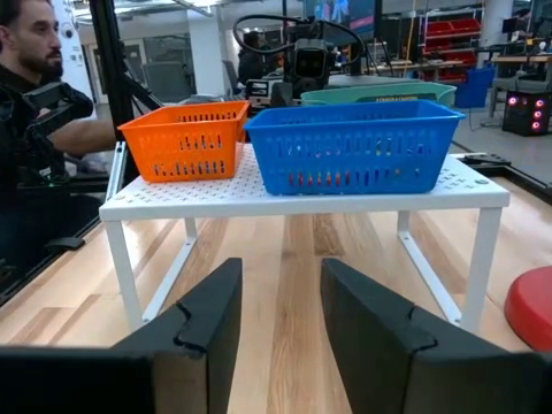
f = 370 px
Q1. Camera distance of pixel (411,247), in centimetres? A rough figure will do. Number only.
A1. 49

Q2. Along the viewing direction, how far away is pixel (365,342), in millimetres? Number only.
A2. 75

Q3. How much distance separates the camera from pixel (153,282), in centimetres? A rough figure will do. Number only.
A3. 44

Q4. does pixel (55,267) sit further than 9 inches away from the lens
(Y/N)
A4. Y.

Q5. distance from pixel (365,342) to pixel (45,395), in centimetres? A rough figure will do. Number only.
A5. 6

